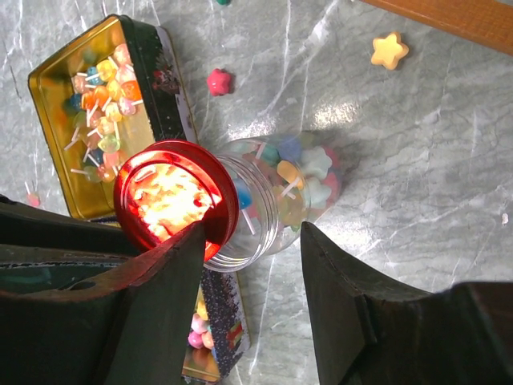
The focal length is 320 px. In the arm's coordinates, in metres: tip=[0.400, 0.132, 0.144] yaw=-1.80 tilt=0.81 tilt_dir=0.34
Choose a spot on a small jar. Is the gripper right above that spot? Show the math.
Small jar: at (252, 192)
Where the gripper would land: (296, 204)
Gap right in the picture ≈ -0.009 m
Gap up in the picture ≈ 0.014 m
Picture right, in the arm's axes = (cos(yaw), sin(yaw)) = (cos(-1.80), sin(-1.80)) = (-0.227, -0.974)
Picture up, in the arm's axes = (-sin(yaw), cos(yaw)) = (0.974, -0.227)
Move = gap right * picture right + gap up * picture up = -0.009 * (-0.227, -0.974) + 0.014 * (0.974, -0.227) = (0.016, 0.006) m
Target = tip + move = (0.400, 0.132) + (0.016, 0.006) = (0.416, 0.138) m
Distance to move = sqrt(0.016^2 + 0.006^2) = 0.017 m
Lined up (within 0.02 m)? 0.017 < 0.02, so yes
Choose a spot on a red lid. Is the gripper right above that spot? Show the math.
Red lid: at (173, 184)
Where the gripper would land: (296, 204)
Gap right in the picture ≈ -0.031 m
Gap up in the picture ≈ 0.022 m
Picture right, in the arm's axes = (cos(yaw), sin(yaw)) = (cos(-1.80), sin(-1.80)) = (-0.227, -0.974)
Picture up, in the arm's axes = (-sin(yaw), cos(yaw)) = (0.974, -0.227)
Move = gap right * picture right + gap up * picture up = -0.031 * (-0.227, -0.974) + 0.022 * (0.974, -0.227) = (0.028, 0.025) m
Target = tip + move = (0.400, 0.132) + (0.028, 0.025) = (0.428, 0.157) m
Distance to move = sqrt(0.028^2 + 0.025^2) = 0.038 m
Lined up (within 0.02 m)? 0.038 >= 0.02, so no
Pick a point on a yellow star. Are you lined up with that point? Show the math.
Yellow star: at (389, 48)
Where the gripper would land: (296, 204)
Gap right in the picture ≈ 0.036 m
Gap up in the picture ≈ 0.098 m
Picture right, in the arm's axes = (cos(yaw), sin(yaw)) = (cos(-1.80), sin(-1.80)) = (-0.227, -0.974)
Picture up, in the arm's axes = (-sin(yaw), cos(yaw)) = (0.974, -0.227)
Move = gap right * picture right + gap up * picture up = 0.036 * (-0.227, -0.974) + 0.098 * (0.974, -0.227) = (0.087, -0.057) m
Target = tip + move = (0.400, 0.132) + (0.087, -0.057) = (0.487, 0.075) m
Distance to move = sqrt(0.087^2 + (-0.057)^2) = 0.104 m
Lined up (within 0.02 m)? 0.104 >= 0.02, so no
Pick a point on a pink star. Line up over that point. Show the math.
Pink star: at (220, 79)
Where the gripper would land: (296, 204)
Gap right in the picture ≈ -0.104 m
Gap up in the picture ≈ 0.086 m
Picture right, in the arm's axes = (cos(yaw), sin(yaw)) = (cos(-1.80), sin(-1.80)) = (-0.227, -0.974)
Picture up, in the arm's axes = (-sin(yaw), cos(yaw)) = (0.974, -0.227)
Move = gap right * picture right + gap up * picture up = -0.104 * (-0.227, -0.974) + 0.086 * (0.974, -0.227) = (0.107, 0.082) m
Target = tip + move = (0.400, 0.132) + (0.107, 0.082) = (0.507, 0.214) m
Distance to move = sqrt(0.107^2 + 0.082^2) = 0.135 m
Lined up already (within 0.02 m)? 0.135 >= 0.02, so no
